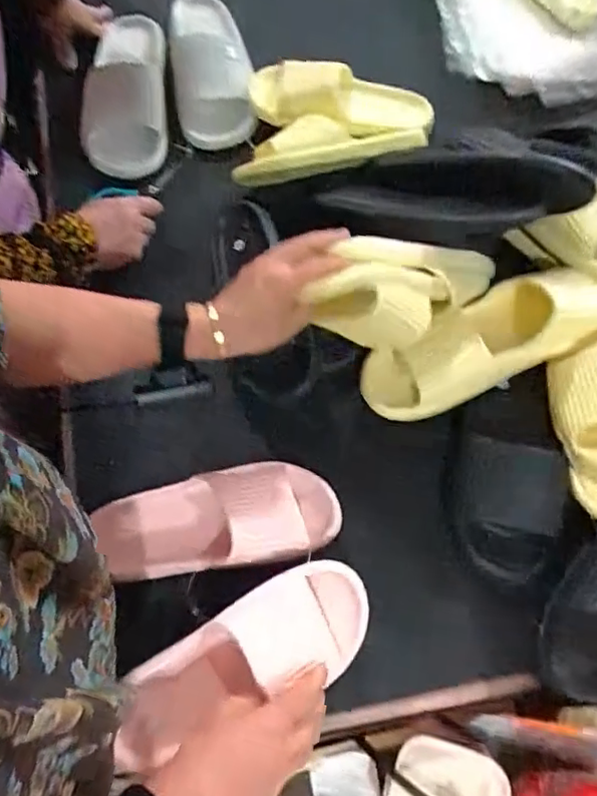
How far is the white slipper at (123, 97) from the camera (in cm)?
82.4
